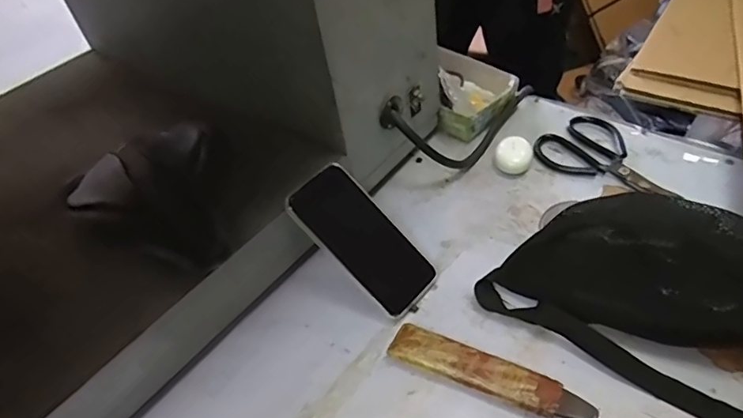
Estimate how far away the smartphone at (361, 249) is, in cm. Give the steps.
Edges: (306, 182), (418, 300)
True span across the line of sight ≈ 16.7 cm
Apparent span = √((418 - 306)² + (300 - 182)²) = 163 px
Focal length ≈ 530 px
Depth = focal length · true span / apparent span = 530 · 16.7 / 163 = 54.3 cm
